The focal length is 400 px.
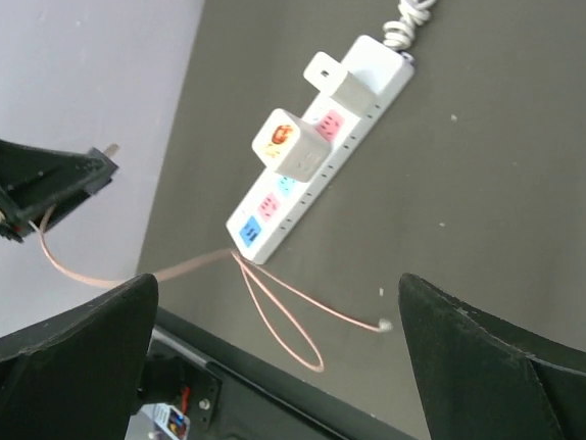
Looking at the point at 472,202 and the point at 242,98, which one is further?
the point at 242,98

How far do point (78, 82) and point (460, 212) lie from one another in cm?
71.9

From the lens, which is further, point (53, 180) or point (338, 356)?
point (338, 356)

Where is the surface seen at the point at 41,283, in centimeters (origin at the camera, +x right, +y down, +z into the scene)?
(-47.2, 11.9, 73.5)

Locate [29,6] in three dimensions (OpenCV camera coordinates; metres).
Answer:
(-0.455, -0.368, 0.682)

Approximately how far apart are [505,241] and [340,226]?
6.97 inches

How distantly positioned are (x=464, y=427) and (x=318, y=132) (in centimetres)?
41.0

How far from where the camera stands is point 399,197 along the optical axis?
41.8 cm

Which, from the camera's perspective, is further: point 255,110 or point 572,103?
point 255,110

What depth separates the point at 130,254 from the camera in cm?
84.7

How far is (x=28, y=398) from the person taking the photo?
71mm

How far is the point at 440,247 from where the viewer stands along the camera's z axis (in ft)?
1.231

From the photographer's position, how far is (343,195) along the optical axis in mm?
468

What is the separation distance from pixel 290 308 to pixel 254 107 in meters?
0.323

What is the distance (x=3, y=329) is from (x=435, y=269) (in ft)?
2.443

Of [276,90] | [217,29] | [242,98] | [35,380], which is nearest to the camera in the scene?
[35,380]

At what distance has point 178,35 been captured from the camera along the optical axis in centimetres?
87.1

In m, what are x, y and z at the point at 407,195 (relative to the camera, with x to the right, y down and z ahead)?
(0.117, -0.025, 0.411)

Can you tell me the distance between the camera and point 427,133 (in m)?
0.412

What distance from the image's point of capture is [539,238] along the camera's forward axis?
32.1 centimetres

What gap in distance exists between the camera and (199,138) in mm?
728

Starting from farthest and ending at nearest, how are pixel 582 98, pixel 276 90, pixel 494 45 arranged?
1. pixel 276 90
2. pixel 494 45
3. pixel 582 98
